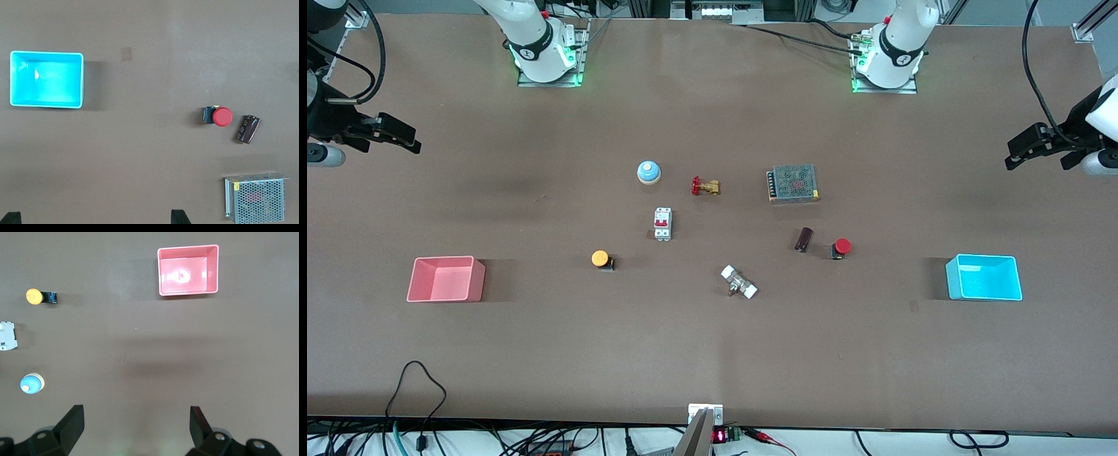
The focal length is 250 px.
What lateral and vertical jog brings the TCP onto the line toward the red button located at (218,117)? Round it.
Answer: The offset is 22 cm to the right and 4 cm up.
would 10 cm of forward travel leave the gripper short of the red button located at (218,117)
Answer yes or no.
Answer: yes
